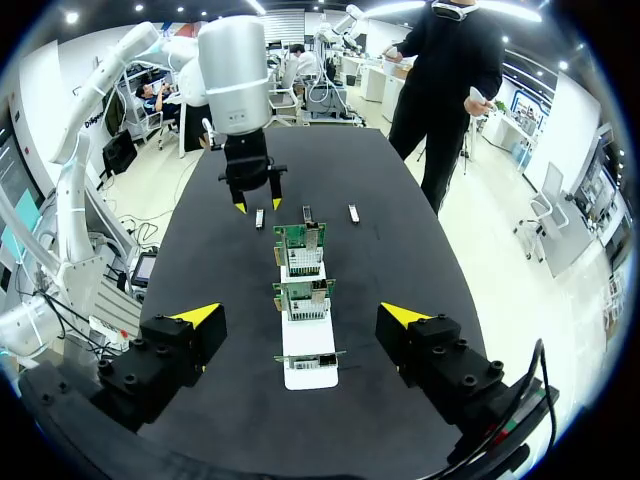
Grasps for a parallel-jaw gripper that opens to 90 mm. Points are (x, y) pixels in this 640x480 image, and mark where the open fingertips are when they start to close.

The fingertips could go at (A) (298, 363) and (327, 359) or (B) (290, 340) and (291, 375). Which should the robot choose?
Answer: B

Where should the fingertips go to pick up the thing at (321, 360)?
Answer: [[311, 348], [314, 375]]

